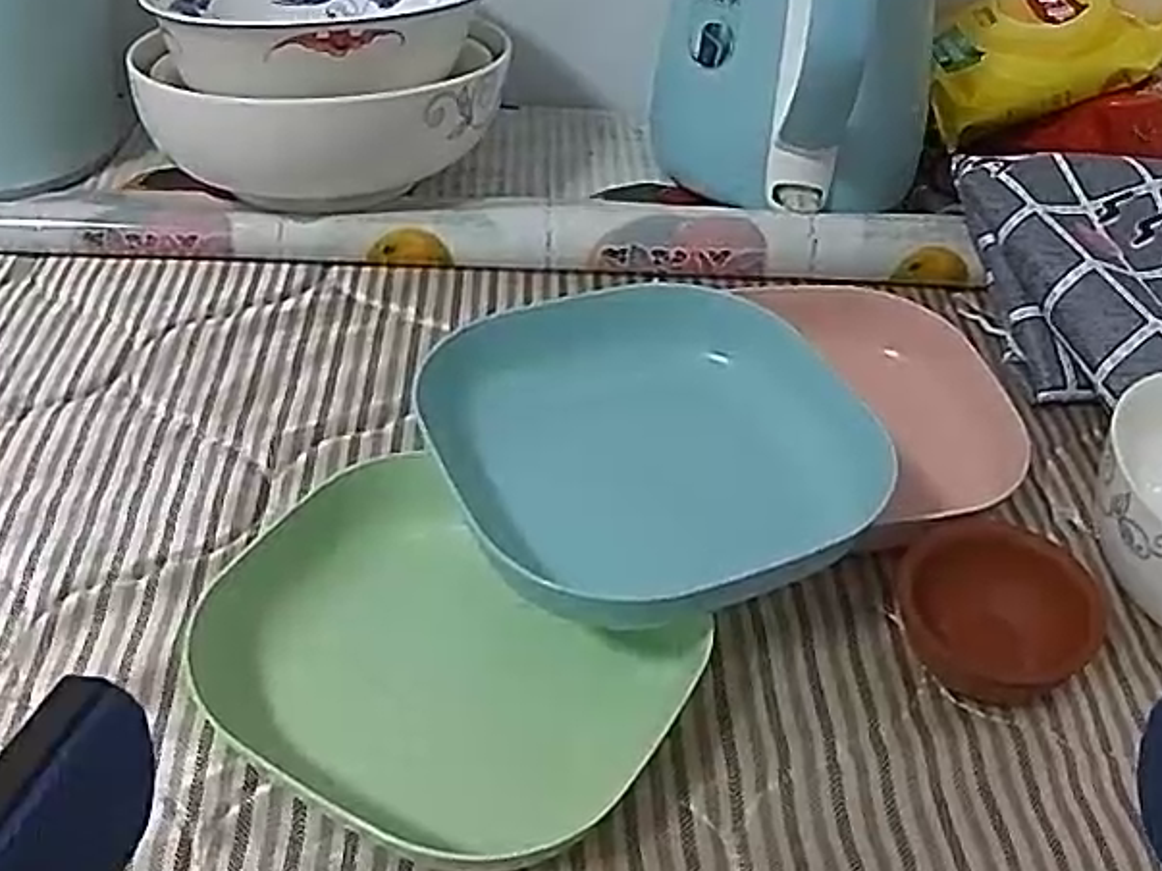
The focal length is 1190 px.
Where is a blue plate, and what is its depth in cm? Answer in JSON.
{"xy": [658, 455], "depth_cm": 40.1}
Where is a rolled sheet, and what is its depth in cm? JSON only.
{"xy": [376, 232], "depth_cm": 52.8}
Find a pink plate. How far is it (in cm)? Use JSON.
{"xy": [931, 405], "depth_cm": 48.4}
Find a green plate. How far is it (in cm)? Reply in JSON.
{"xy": [421, 690], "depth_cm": 35.1}
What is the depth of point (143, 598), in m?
0.368
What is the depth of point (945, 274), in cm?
56.3
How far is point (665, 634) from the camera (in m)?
0.360
